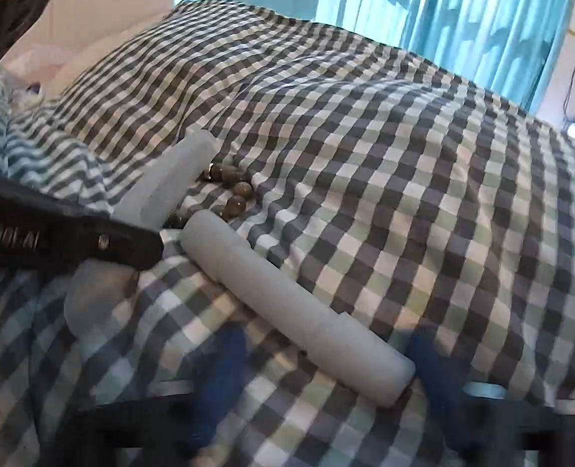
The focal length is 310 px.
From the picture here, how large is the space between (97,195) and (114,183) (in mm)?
31

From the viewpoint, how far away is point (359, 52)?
29.2 cm

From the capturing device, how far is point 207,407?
0.071 m

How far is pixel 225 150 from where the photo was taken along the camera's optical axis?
216 millimetres

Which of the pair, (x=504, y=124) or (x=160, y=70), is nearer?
(x=504, y=124)

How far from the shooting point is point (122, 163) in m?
0.240

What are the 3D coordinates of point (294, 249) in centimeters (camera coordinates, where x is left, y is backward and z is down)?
(-0.3, -14.2, 0.7)

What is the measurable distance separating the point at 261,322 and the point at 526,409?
98 millimetres

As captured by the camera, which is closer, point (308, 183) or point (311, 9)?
point (308, 183)

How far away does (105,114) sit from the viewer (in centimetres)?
25.1

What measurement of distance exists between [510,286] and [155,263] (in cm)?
15.4

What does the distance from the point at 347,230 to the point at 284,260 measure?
1.29 inches

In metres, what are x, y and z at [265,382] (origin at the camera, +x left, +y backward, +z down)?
(0.009, -0.106, 0.055)

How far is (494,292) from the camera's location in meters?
0.105

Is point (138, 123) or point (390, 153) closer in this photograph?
point (390, 153)

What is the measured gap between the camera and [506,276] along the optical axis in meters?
0.108

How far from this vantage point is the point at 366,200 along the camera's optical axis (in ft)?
0.489

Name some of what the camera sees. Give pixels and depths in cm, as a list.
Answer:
- beads (237, 189): 18.4 cm
- comb (168, 191): 13.7 cm
- cylinder (289, 297): 11.4 cm
